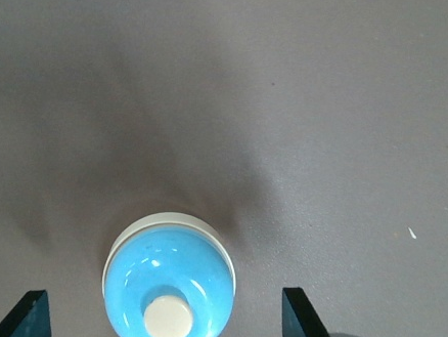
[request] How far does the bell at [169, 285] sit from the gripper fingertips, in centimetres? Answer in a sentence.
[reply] The distance separating the bell at [169, 285] from the fingertips is 0.8 cm.
